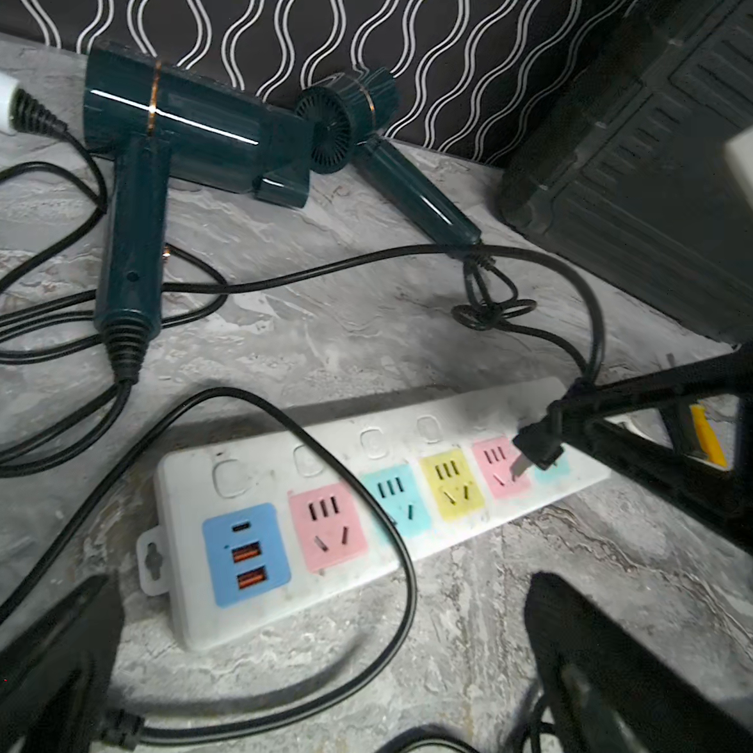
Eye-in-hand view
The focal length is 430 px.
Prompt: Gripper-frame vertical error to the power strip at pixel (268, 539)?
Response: down: 0.072 m

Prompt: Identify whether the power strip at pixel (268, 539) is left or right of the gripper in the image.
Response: left

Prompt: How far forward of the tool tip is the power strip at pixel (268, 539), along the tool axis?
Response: 0.079 m

